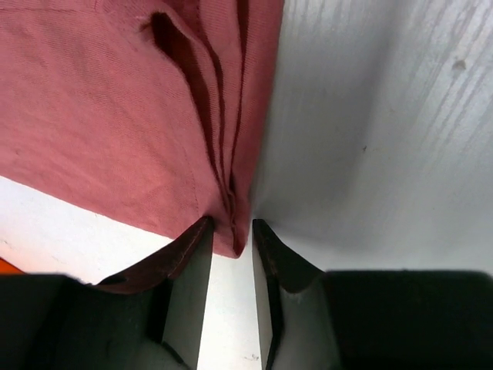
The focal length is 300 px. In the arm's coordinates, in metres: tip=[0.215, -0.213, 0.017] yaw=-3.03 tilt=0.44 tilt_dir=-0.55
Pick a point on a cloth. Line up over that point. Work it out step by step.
Cloth: at (134, 102)
Spot straight below the gripper: (232, 224)
Offset right in the picture ≈ -0.043 m
Offset up in the picture ≈ 0.057 m
Picture right, in the arm's axes = (cos(yaw), sin(yaw)) = (cos(-3.03), sin(-3.03)) = (-0.994, -0.111)
Picture up, in the arm's axes = (-sin(yaw), cos(yaw)) = (0.111, -0.994)
Move = offset right × picture right + offset up × picture up = -0.043 × (-0.994, -0.111) + 0.057 × (0.111, -0.994) = (0.049, -0.052) m
New position = tip + move = (0.215, -0.213) + (0.049, -0.052) = (0.264, -0.265) m
Distance to move = √(0.049² + (-0.052)²) = 0.071 m
Already lined up (within 0.02 m)? 0.071 ≥ 0.02, so no
